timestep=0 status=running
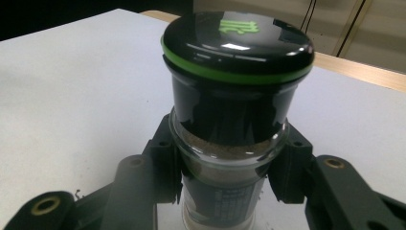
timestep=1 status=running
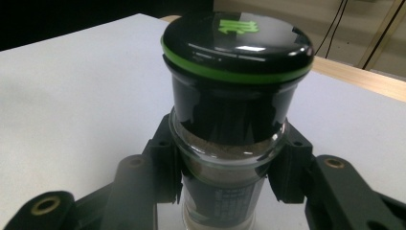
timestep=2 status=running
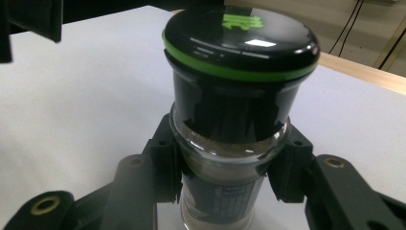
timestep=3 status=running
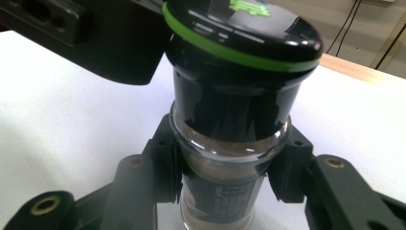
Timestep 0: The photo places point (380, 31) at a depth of one hundred seven centimetres.
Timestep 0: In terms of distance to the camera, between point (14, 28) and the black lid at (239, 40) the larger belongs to point (14, 28).
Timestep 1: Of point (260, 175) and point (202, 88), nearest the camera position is point (202, 88).
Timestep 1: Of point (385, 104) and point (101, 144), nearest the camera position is point (101, 144).
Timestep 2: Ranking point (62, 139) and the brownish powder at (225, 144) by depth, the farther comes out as point (62, 139).
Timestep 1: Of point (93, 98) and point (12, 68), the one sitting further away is point (12, 68).
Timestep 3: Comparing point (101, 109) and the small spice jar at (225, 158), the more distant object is point (101, 109).
